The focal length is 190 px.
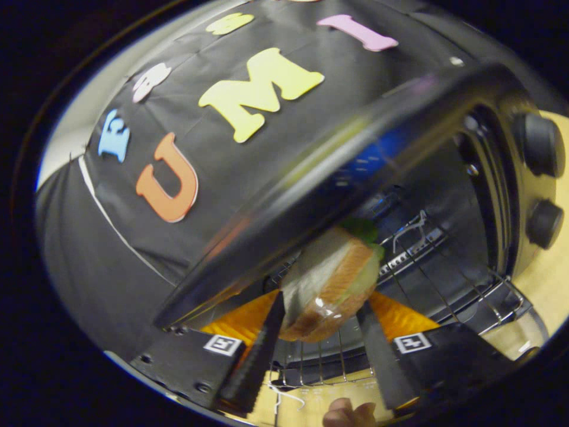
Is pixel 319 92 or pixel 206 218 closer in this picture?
pixel 319 92

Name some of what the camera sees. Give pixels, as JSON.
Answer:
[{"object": "sandwich", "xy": [331, 284]}, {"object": "toaster oven", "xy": [470, 178]}, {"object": "wire rack", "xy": [440, 279]}, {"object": "light wooden table", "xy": [565, 249]}]

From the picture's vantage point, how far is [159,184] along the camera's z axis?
0.73m

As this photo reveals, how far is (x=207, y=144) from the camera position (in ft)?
2.11

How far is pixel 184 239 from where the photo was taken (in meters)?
0.76

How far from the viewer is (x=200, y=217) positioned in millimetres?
720

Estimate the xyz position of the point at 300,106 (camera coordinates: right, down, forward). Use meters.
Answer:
(0.033, -0.404, 0.550)

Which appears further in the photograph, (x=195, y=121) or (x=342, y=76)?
(x=195, y=121)

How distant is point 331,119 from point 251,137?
0.892 feet

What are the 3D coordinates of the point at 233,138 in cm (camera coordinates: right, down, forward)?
(-18.9, -29.7, 62.0)

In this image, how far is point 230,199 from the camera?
677 millimetres

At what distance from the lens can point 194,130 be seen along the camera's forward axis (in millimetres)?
645

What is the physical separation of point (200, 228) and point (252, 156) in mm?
379

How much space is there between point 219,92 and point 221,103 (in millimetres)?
69

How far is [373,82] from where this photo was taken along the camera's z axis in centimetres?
46.9

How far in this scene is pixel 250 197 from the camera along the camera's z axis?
661 millimetres

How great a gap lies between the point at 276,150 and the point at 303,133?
106mm
